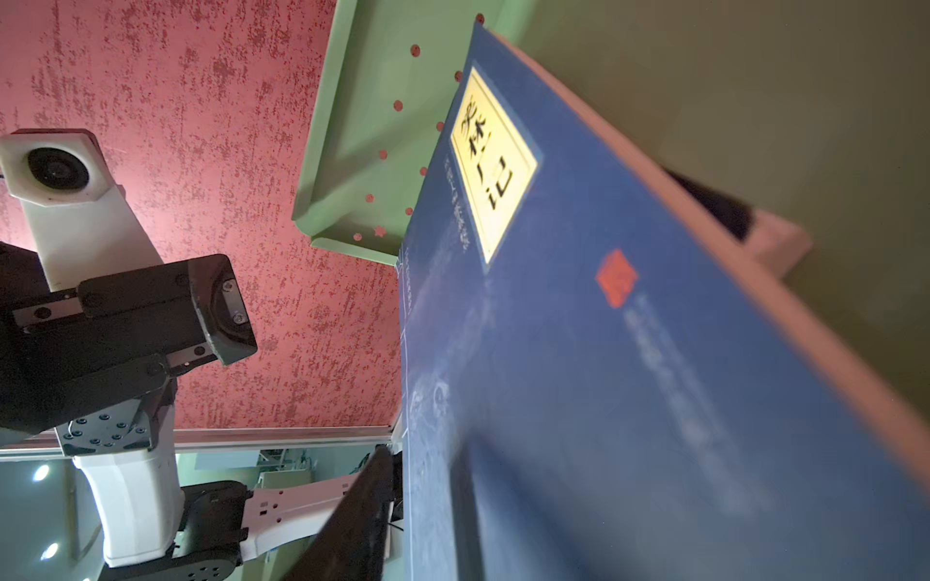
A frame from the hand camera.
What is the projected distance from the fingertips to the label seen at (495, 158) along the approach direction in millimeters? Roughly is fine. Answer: About 49 millimetres
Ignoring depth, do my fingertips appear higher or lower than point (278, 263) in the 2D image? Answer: Lower
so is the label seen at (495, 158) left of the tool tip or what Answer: No
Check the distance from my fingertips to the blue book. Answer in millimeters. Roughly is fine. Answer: About 59 millimetres
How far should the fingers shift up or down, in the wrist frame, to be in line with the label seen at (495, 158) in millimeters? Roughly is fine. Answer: Up: 75 millimetres
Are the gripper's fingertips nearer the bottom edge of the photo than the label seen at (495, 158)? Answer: Yes
